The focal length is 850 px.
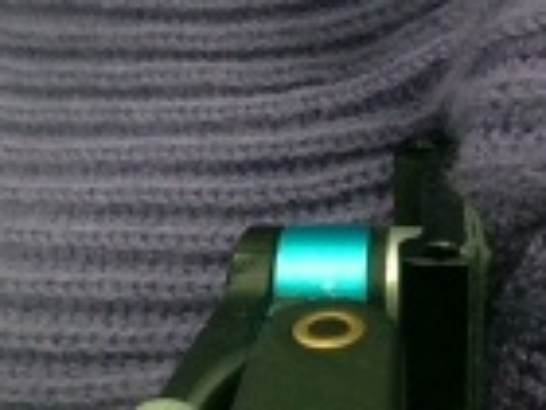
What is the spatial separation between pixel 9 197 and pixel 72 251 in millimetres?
14

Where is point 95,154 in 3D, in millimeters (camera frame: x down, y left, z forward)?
(-7, 22, 116)

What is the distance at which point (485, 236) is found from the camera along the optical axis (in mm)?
86

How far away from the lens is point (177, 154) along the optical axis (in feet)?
0.368

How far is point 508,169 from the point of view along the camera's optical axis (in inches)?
3.32

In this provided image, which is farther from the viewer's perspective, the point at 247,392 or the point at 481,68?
the point at 481,68

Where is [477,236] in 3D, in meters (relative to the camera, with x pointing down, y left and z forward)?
(0.003, -0.020, 0.082)

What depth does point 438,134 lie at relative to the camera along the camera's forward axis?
9.8cm

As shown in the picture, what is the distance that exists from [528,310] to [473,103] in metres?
0.023

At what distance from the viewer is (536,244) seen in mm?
85

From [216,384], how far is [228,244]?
0.116 ft

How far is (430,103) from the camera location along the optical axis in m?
0.100

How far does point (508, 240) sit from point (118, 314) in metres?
0.048

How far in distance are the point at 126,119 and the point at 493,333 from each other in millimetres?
58

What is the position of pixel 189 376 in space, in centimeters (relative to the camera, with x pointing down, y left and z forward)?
(1.4, 0.6, 7.4)

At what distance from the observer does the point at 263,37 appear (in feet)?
0.379

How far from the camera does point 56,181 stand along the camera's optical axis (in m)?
0.116

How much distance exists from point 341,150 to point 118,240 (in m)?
0.029

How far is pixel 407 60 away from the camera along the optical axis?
0.102 meters

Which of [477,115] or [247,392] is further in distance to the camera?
[477,115]
